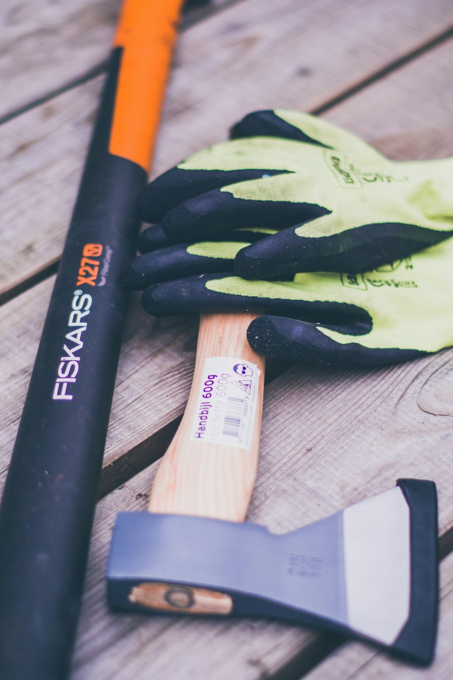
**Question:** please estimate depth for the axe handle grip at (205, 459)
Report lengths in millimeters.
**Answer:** 389 mm.

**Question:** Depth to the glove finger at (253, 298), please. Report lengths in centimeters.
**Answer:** 43 cm.

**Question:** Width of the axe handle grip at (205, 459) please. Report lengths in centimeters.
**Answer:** 4 cm.

